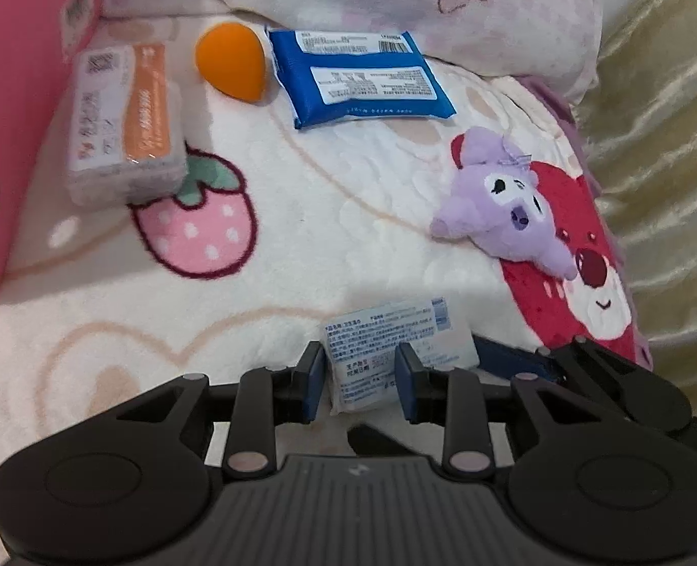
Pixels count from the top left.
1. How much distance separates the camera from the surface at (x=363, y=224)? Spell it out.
twenty-one centimetres
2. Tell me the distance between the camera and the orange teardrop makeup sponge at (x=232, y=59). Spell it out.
eighteen centimetres
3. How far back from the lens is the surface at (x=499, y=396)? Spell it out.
nine centimetres
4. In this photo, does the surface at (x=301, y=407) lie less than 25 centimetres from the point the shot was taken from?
yes
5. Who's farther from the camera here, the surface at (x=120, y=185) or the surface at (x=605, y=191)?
the surface at (x=605, y=191)
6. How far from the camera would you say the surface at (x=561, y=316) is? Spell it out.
twenty-four centimetres
